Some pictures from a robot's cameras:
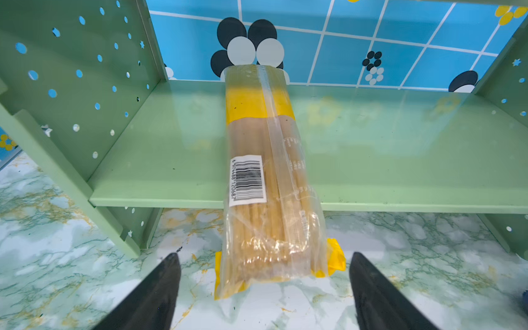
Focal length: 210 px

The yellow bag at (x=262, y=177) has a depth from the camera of 14.8 centimeters.
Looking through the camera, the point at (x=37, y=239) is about 27.8 centimeters away.
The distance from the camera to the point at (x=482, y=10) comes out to 34.3 centimeters.
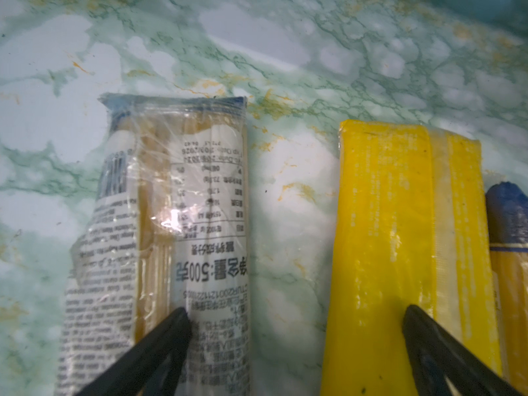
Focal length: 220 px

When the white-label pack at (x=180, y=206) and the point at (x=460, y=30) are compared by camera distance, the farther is the point at (x=460, y=30).
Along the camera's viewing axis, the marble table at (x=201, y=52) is 16.1 centimeters out.
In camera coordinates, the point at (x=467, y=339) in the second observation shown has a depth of 8.4 centimeters.
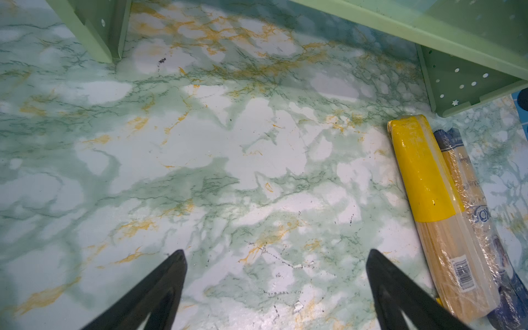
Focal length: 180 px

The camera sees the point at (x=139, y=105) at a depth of 18.7 centimeters.
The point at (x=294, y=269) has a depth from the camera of 20.1 centimeters.
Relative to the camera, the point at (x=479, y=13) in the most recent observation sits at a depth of 20.9 centimeters.
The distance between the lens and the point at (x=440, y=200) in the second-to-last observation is 9.9 centimeters.
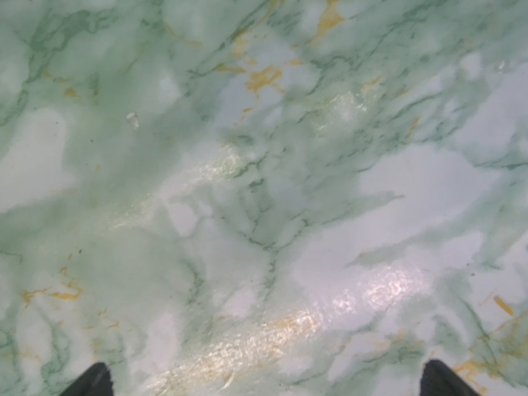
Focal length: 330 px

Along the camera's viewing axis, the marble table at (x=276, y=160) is 12.8 centimeters out.
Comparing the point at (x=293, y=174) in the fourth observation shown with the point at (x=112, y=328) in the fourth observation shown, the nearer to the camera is the point at (x=293, y=174) in the fourth observation shown.
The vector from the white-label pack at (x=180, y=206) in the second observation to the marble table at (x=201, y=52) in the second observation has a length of 11.5 centimeters.
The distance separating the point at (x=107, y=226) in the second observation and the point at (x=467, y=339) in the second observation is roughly 16.0 centimeters.
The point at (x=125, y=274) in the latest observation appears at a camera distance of 14.3 centimeters.
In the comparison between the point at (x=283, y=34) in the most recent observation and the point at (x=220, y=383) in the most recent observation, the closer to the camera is the point at (x=283, y=34) in the most recent observation.
